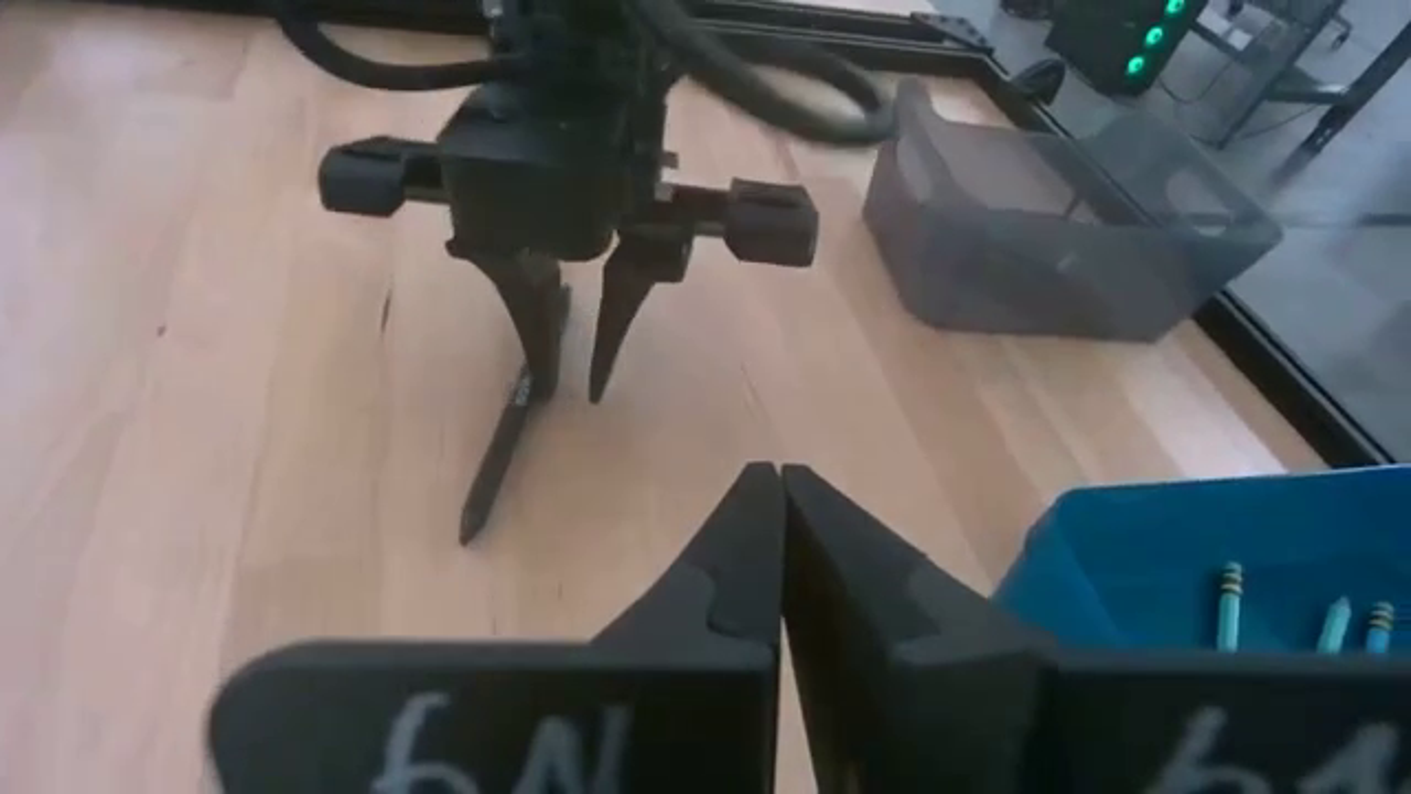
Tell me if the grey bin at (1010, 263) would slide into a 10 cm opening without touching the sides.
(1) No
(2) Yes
1
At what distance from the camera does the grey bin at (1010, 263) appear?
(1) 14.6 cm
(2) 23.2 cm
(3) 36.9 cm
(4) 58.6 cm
3
